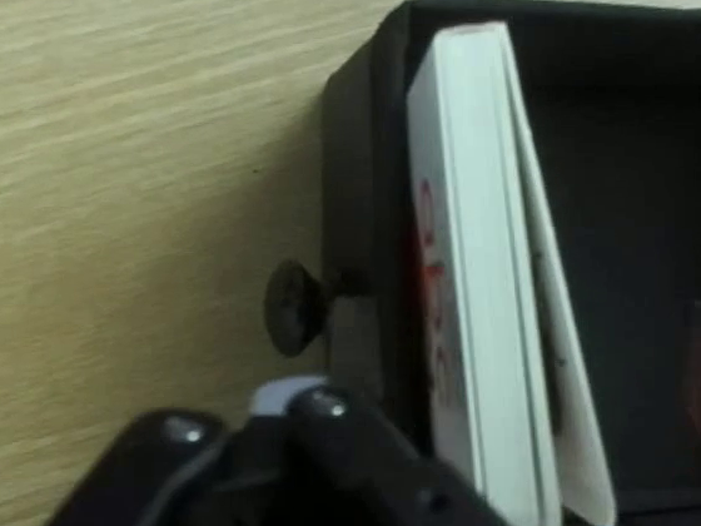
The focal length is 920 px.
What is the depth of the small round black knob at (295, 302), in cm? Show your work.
Actual size ≈ 2.2 cm
Opposite edges: (295, 262), (295, 356)
Size in pixels = 356 - 262 = 94 px
Distance = focal length · actual size / size in pixels = 920 · 2.2 / 94 = 21.5 cm
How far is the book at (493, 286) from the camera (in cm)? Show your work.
Actual size ≈ 2.6 cm
Opposite edges: (425, 302), (562, 271)
Size in pixels = √((562 - 425)² + (302 - 271)²) = 140 px
Distance = focal length · actual size / size in pixels = 920 · 2.6 / 140 = 17.1 cm
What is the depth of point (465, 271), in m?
0.160
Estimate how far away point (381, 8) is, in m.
0.272
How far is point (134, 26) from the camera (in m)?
0.253
